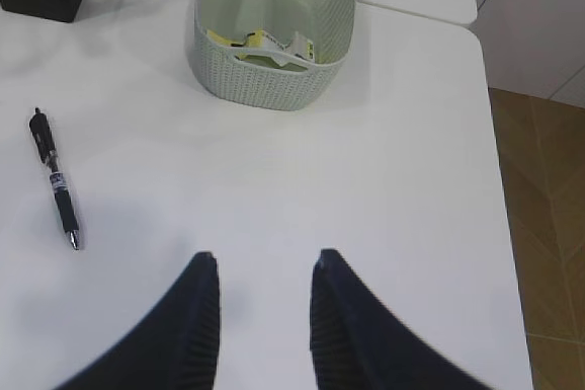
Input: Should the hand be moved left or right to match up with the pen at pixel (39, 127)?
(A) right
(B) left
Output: B
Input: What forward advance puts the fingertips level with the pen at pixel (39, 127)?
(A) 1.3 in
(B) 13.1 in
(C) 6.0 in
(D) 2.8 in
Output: B
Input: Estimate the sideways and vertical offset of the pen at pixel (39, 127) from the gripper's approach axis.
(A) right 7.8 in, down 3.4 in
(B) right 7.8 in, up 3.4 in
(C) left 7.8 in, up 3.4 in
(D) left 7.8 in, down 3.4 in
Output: D
